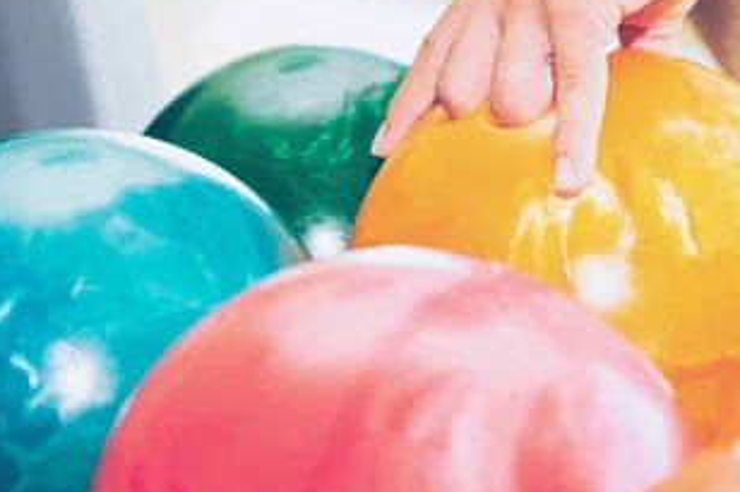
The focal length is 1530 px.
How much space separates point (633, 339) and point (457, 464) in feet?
0.91

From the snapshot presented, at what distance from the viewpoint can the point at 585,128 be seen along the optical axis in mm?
847

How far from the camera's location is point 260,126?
1.10 m

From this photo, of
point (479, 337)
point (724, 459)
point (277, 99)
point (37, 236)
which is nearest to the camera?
point (724, 459)

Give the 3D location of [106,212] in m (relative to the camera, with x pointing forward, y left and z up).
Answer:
(0.86, 0.15, 0.02)

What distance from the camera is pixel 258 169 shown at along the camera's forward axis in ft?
3.58

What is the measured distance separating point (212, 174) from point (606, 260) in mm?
247

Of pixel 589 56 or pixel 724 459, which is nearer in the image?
pixel 724 459

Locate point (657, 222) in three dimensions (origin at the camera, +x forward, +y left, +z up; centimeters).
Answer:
(84, -16, 1)

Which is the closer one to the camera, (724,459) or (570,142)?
(724,459)

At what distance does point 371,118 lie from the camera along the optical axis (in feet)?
3.63

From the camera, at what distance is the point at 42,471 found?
806 millimetres

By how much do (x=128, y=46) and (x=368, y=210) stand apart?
2.05 feet

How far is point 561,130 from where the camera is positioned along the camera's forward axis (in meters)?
0.85

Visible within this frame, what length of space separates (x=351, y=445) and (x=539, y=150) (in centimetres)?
34

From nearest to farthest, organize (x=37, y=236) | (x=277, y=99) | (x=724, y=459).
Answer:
1. (x=724, y=459)
2. (x=37, y=236)
3. (x=277, y=99)

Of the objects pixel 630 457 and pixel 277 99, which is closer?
pixel 630 457

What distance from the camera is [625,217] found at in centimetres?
84

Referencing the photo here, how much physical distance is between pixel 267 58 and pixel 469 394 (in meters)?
0.62

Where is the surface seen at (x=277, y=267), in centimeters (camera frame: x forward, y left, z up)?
(89, 5, -1)

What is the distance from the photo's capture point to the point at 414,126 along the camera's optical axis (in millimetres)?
974

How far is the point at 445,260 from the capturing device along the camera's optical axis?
0.68 meters

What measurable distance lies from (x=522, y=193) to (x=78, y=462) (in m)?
0.28
